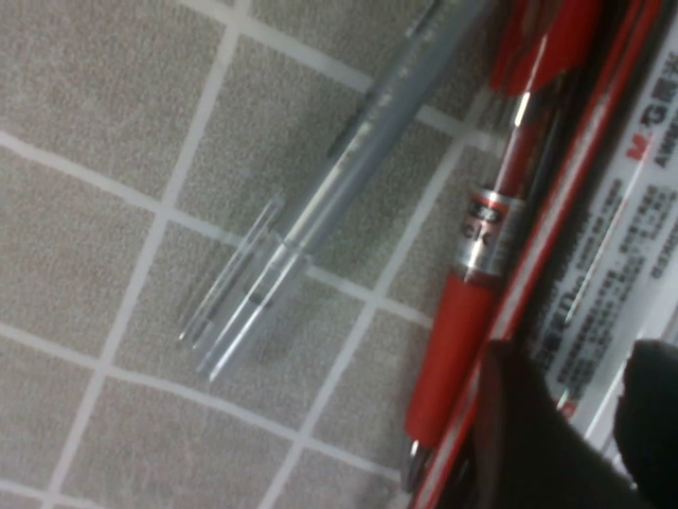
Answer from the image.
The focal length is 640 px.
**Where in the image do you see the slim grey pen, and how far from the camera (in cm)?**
(319, 203), 13.3 cm

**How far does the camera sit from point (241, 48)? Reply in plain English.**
The depth is 12.8 cm.

